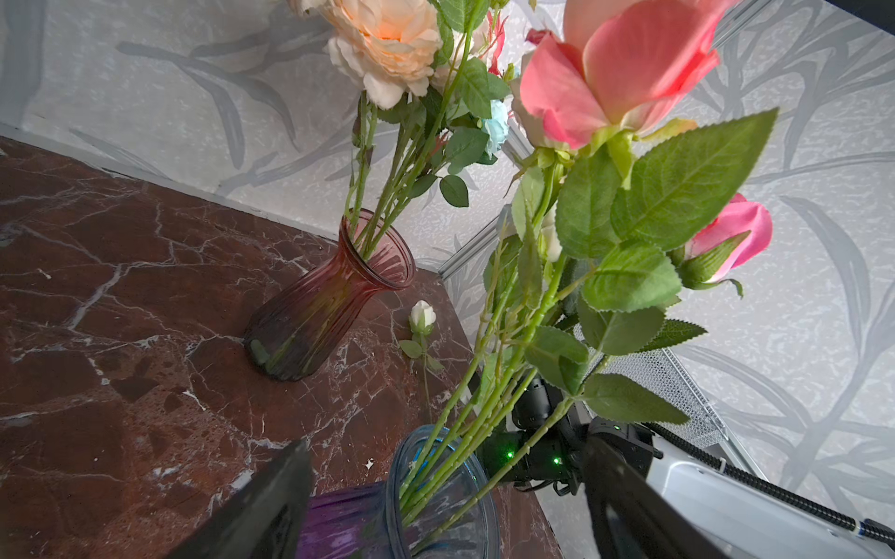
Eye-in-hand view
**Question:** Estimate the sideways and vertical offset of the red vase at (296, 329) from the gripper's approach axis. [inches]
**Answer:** left by 7 in, down by 5 in

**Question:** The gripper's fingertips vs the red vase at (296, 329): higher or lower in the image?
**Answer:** lower

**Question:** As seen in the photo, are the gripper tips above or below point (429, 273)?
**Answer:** below

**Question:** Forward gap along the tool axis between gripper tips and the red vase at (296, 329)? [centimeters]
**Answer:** 23 cm

